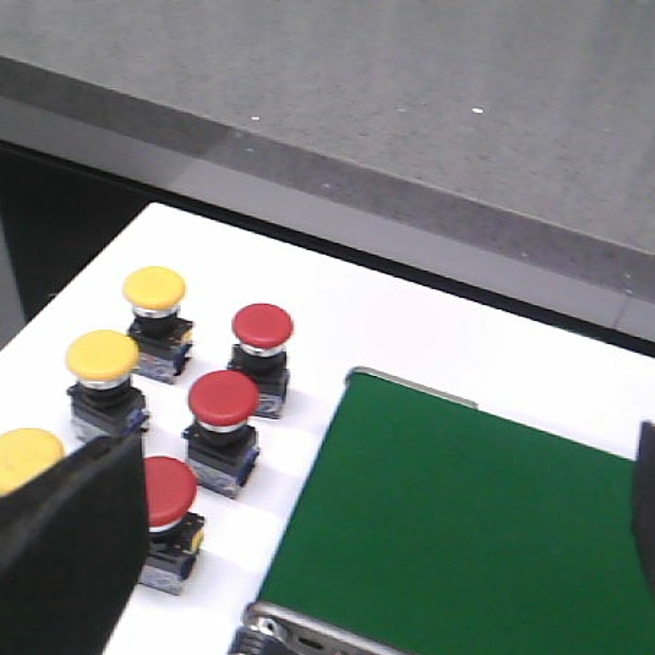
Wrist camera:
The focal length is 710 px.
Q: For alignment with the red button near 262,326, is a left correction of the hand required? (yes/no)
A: yes
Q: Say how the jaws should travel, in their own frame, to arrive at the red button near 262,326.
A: Shift 7.4 cm left, 8.6 cm down and 31.1 cm forward.
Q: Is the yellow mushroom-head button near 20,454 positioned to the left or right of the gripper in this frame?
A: Confirmed: left.
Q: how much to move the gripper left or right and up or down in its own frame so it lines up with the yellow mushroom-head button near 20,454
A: You'd move 17.6 cm left and 11.2 cm down.
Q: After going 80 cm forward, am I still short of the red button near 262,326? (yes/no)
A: no
